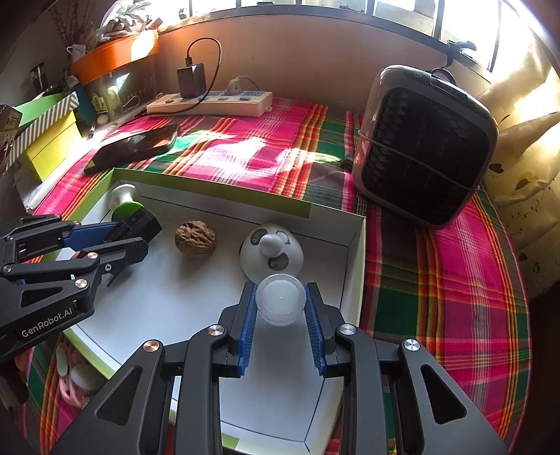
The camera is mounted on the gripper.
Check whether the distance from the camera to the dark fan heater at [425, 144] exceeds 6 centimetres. yes
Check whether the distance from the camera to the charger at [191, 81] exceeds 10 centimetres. yes
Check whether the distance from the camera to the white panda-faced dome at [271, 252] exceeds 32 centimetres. no
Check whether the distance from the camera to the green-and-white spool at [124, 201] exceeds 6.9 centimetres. yes
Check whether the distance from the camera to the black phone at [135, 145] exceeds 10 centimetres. yes
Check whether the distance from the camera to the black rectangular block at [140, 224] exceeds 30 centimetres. no
